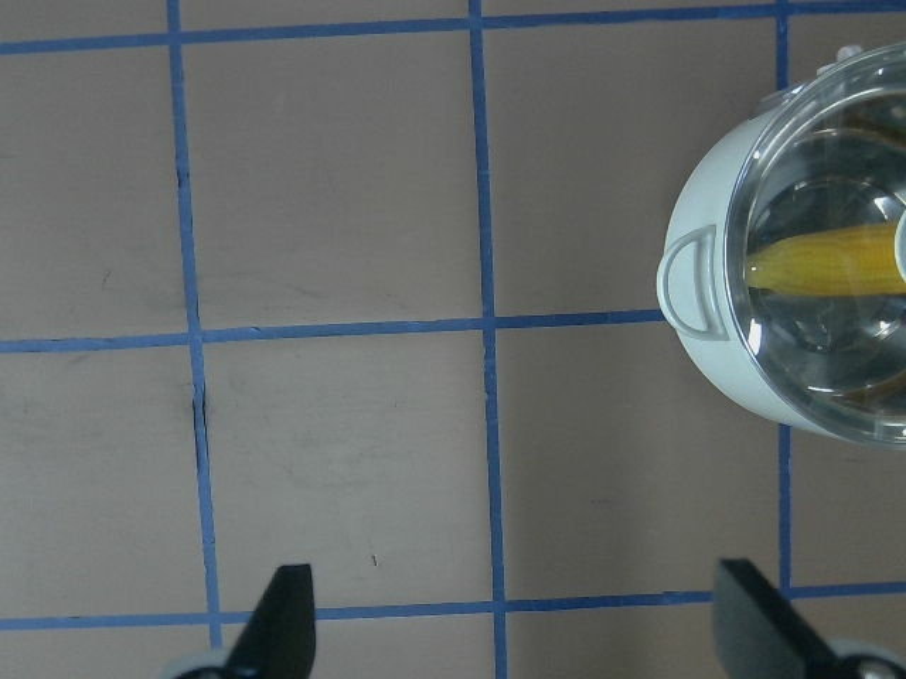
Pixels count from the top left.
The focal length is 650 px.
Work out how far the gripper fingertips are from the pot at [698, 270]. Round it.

31 centimetres

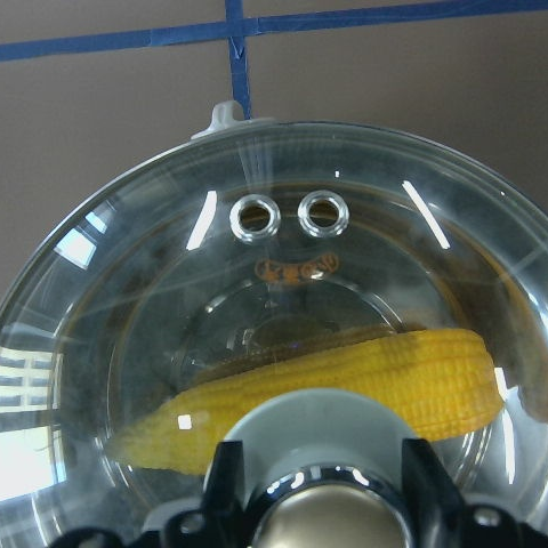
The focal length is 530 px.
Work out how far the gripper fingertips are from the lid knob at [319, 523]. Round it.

3 centimetres

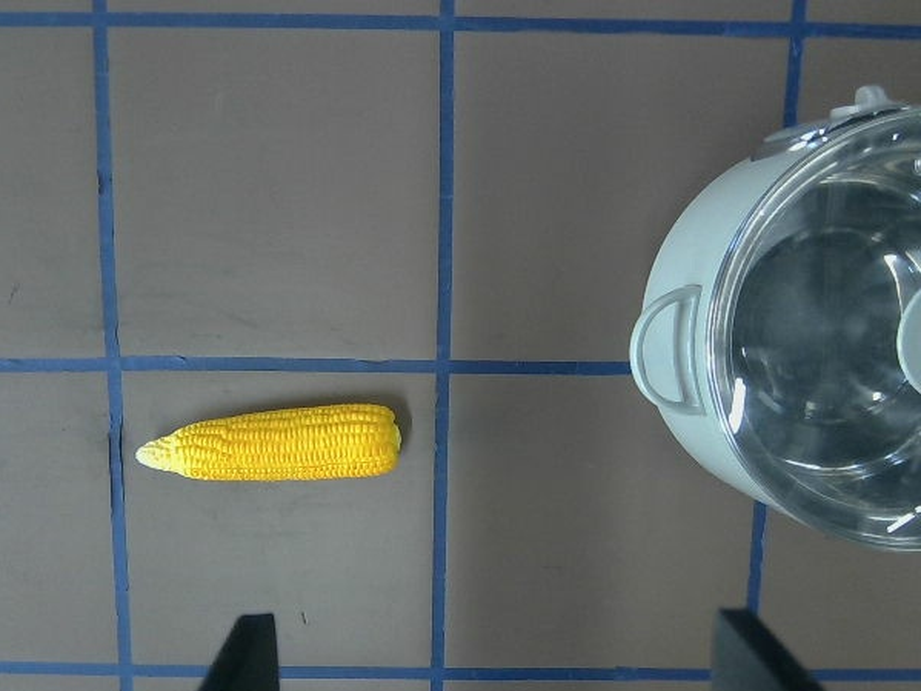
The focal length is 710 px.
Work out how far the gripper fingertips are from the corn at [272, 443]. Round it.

34 centimetres

